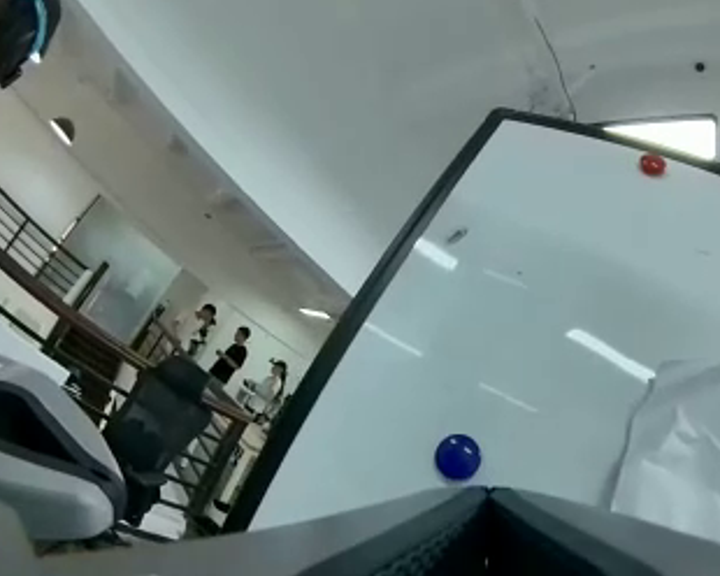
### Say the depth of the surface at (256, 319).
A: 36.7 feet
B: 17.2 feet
B

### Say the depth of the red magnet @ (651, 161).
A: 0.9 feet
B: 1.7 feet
A

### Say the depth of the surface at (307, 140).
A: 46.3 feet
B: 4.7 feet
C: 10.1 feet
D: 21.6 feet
C

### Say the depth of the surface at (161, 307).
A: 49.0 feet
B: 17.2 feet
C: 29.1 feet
B

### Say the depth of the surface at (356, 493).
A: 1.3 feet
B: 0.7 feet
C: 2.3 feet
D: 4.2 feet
B

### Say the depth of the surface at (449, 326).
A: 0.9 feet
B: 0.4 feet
A

